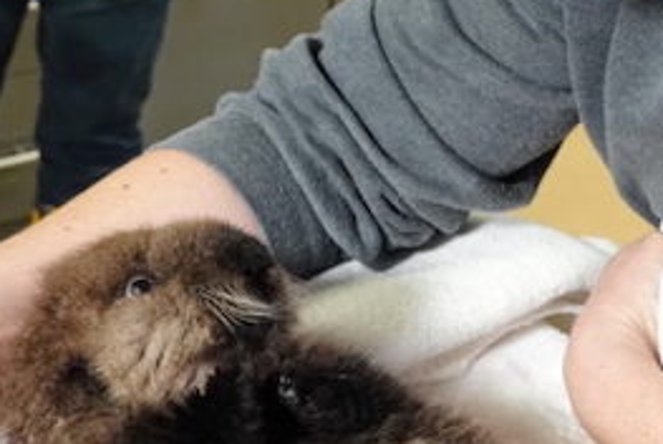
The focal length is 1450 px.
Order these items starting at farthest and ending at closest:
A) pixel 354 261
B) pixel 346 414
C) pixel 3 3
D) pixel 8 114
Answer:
pixel 8 114
pixel 3 3
pixel 354 261
pixel 346 414

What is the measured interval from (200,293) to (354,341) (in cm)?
15

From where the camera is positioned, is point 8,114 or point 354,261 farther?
point 8,114

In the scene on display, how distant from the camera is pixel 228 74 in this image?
9.95 ft

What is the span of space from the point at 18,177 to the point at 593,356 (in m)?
1.96

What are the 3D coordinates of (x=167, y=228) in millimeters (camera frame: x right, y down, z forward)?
(-127, 4, 1139)

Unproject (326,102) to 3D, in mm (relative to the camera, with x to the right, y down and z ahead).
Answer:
(-4, -105, 1274)

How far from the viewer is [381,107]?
4.12 feet

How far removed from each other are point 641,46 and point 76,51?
1.41m

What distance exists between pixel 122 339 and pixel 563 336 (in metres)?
0.40

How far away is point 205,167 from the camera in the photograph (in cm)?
124

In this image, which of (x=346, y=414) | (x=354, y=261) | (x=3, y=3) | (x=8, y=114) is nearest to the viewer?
(x=346, y=414)

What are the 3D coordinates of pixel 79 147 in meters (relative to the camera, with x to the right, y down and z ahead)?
(-0.43, -0.13, 2.48)

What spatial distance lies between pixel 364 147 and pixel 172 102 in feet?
5.90

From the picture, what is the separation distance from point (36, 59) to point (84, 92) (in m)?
0.37

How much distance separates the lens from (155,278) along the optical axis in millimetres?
1094

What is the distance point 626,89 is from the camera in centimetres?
112

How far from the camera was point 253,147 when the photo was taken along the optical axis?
126 cm

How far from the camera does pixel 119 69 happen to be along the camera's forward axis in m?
2.39

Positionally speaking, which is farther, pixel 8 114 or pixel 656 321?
pixel 8 114

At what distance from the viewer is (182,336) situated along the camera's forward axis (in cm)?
106

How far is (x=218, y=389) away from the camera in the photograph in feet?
3.35
